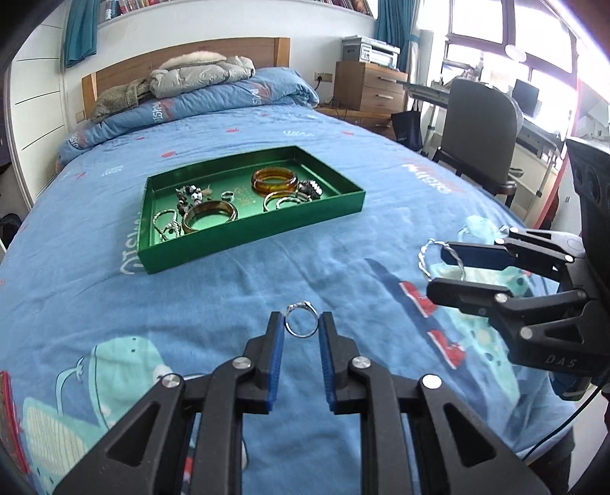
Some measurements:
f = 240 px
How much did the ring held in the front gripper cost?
The photo can't show its price.
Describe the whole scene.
A bedroom is seen from the camera's position over a bed with blue printed bedding, where a tray of jewelry is lying. Dark gripper jaws in the foreground hold a ring, and another gripper on the right holds a silver-coloured loop. A headboard, wooden drawers, a desk with a chair and bright windows are in the background.
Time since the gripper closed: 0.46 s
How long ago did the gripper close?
0.46 s ago
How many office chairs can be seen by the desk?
There is one chair by the desk.
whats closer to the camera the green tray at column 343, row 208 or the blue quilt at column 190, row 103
The green tray
